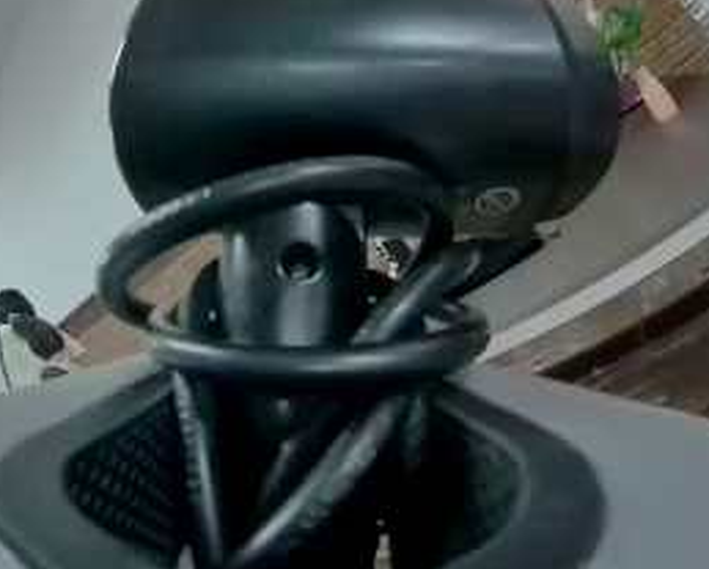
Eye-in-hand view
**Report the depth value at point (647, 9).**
about 98.3 cm

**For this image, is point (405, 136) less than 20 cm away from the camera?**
yes

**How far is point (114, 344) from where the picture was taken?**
about 257.6 cm

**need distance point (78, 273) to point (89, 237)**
about 33.0 cm

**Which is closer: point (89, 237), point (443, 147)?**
point (443, 147)

